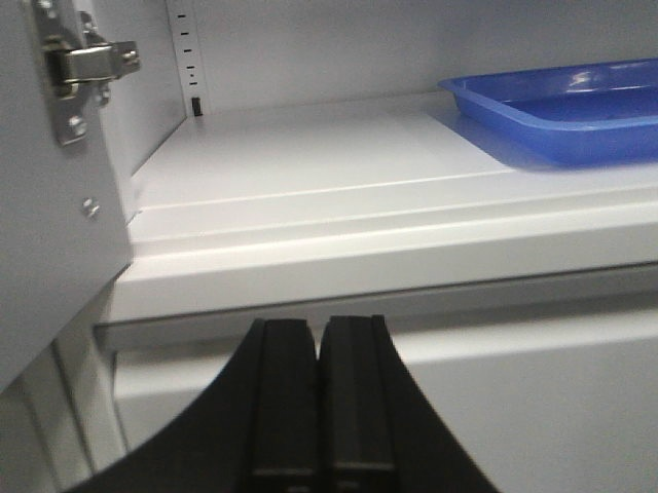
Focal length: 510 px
Question: What's the range from the camera to the surface at [372, 42]?
Answer: Close to 0.660 m.

Question: how much farther is the surface at [615, 310] compared to the surface at [49, 30]
Answer: Roughly 0.080 m.

Question: What's the z-distance of the open cabinet door at pixel [42, 257] from the camera?
Answer: Its depth is about 0.202 m.

Question: I'm trying to tell which is farther from the camera, the surface at [575, 195] or the surface at [447, 442].
Answer: The surface at [575, 195] is further away.

Question: Check whether the distance from the camera to the surface at [303, 355] exceeds 0.18 m. Write 1 for yes and 0 for no.
Answer: 0

Question: Find the depth of the surface at [26, 39].
Answer: Looks like 0.200 m.

